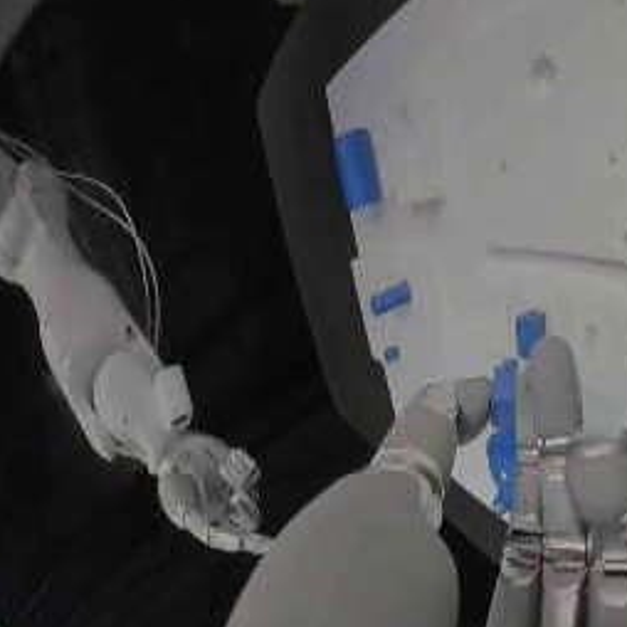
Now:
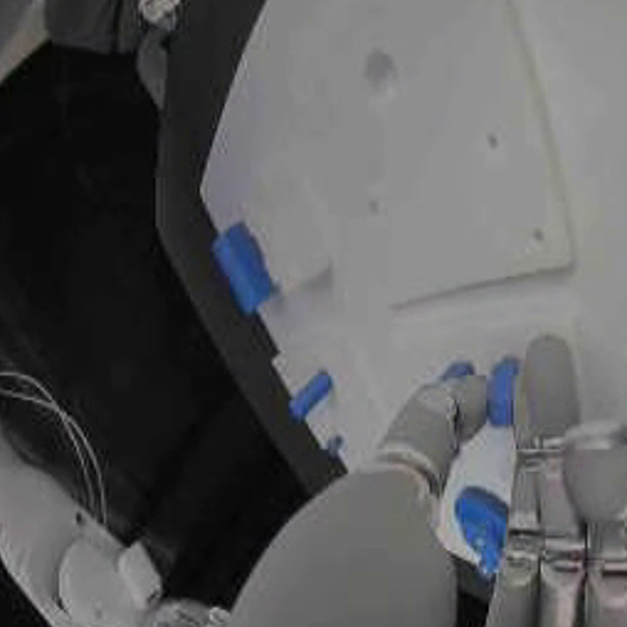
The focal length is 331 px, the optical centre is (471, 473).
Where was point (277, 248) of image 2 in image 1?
[403, 164]
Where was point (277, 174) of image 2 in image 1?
[420, 104]
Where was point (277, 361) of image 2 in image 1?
[356, 264]
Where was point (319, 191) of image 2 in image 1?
[454, 134]
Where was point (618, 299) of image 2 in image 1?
out of view
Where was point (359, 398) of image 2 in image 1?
[429, 320]
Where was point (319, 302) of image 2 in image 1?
[420, 224]
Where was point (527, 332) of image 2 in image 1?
[598, 304]
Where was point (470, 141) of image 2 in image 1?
[594, 152]
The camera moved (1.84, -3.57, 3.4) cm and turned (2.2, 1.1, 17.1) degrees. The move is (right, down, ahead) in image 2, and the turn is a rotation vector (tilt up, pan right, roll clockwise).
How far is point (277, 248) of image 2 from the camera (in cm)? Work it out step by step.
Match in image 1: (403, 164)
Lens distortion: too large to triangulate
Depth ≈ 16.8 cm
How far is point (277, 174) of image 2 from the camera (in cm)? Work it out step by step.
Match in image 1: (420, 104)
Lens distortion: too large to triangulate
Depth ≈ 14.4 cm
